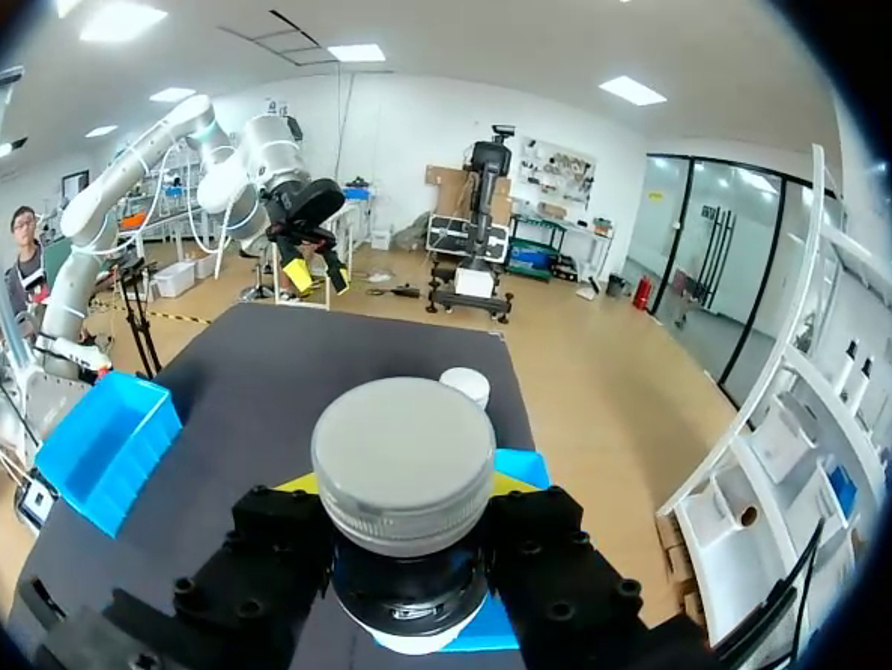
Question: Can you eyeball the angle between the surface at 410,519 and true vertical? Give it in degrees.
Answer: 14 degrees

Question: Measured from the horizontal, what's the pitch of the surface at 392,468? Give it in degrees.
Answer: 9 degrees

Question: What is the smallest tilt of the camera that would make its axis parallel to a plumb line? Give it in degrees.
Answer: 62 degrees

